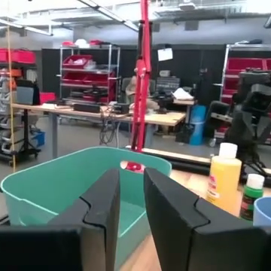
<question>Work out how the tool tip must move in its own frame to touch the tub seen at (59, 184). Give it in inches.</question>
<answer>left by 4.3, down by 7.4, forward by 12.2</answer>
